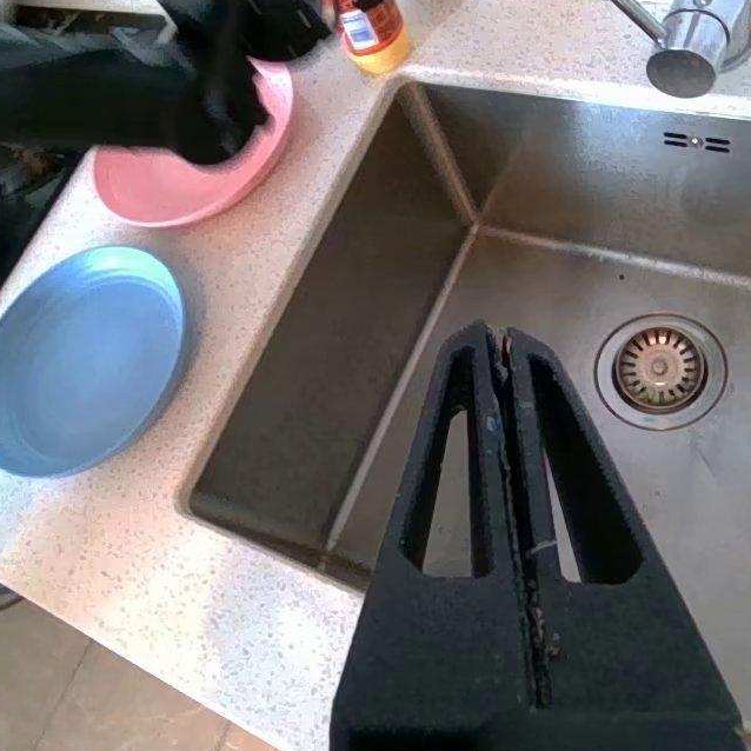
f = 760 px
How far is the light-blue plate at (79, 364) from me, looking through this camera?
About 617 mm

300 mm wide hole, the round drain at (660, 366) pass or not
Yes

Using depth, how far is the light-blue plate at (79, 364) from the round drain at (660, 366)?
About 494 mm

